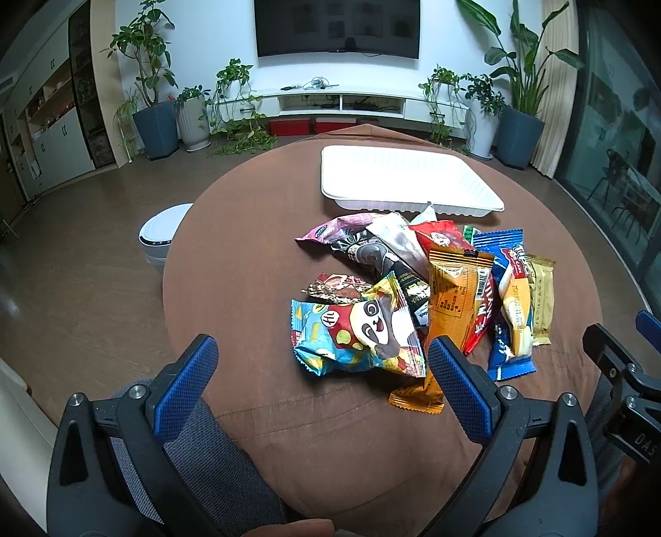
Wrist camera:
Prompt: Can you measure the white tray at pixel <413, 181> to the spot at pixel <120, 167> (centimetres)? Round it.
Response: 323 centimetres.

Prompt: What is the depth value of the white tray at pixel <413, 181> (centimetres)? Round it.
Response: 46 centimetres.

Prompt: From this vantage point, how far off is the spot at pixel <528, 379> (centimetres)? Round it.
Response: 19 centimetres.

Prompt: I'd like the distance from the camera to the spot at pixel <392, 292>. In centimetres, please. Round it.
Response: 22 centimetres.

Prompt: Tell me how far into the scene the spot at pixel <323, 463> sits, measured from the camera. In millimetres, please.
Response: 162 millimetres.

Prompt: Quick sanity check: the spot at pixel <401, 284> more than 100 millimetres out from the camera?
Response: Yes.

